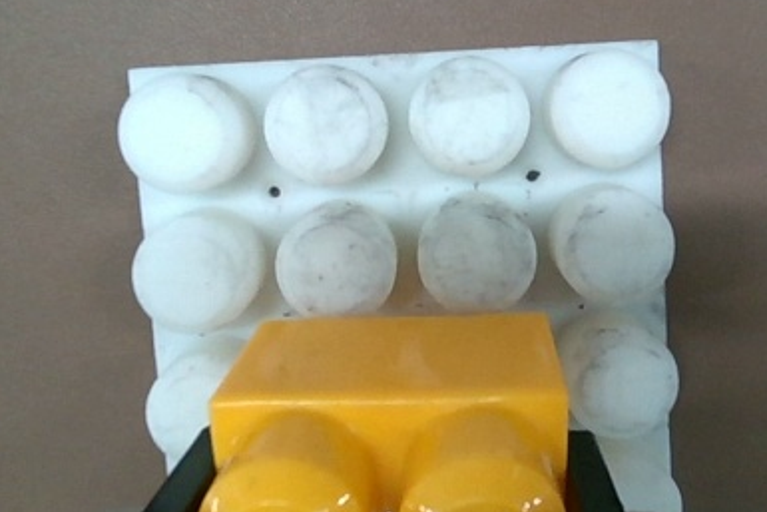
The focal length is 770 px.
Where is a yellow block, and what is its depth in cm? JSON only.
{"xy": [411, 435], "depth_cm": 13.4}
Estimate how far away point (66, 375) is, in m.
0.196
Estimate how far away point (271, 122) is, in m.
0.170
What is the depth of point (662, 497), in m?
0.184
